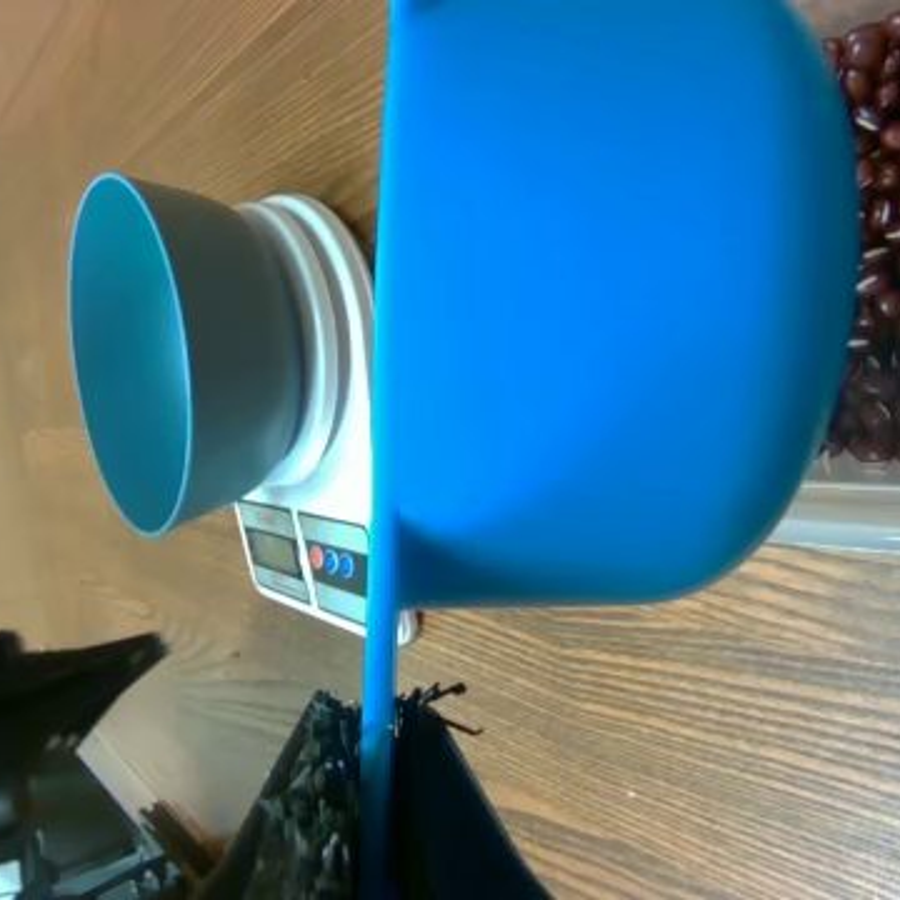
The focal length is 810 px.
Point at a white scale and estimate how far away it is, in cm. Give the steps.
Position in the image: (308, 508)
Opposite edges: (303, 610), (306, 198)
Span in the image = √((306 − 303)² + (610 − 198)²) = 412 px
Actual span ≈ 21.9 cm
Distance from the camera = focal length × actual span ÷ span in the image = 810 × 21.9 ÷ 412 = 43.1 cm
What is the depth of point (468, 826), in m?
0.06
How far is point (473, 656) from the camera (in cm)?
35.6
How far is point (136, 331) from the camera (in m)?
0.45
